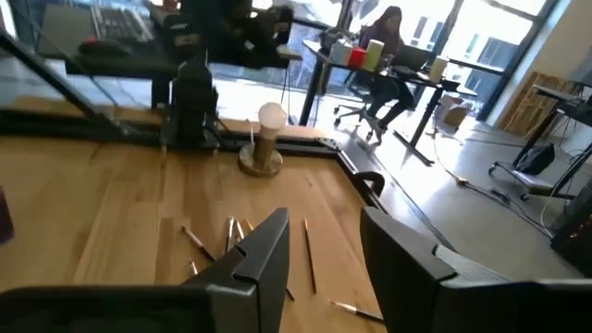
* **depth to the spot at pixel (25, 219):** 0.4 metres
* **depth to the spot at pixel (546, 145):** 3.0 metres
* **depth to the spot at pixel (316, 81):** 2.6 metres
